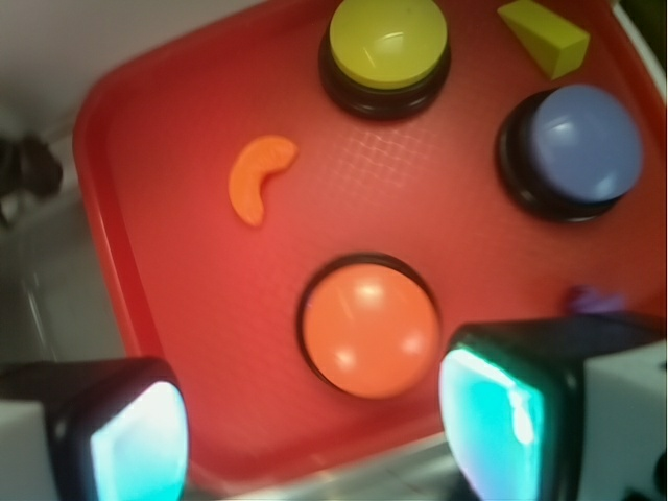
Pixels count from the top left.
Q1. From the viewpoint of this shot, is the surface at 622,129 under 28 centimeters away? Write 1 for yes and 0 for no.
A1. 1

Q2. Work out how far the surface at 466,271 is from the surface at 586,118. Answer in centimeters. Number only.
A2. 11.1

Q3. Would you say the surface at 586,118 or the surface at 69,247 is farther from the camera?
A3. surface at 69,247

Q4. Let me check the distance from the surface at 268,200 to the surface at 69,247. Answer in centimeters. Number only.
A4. 15.1

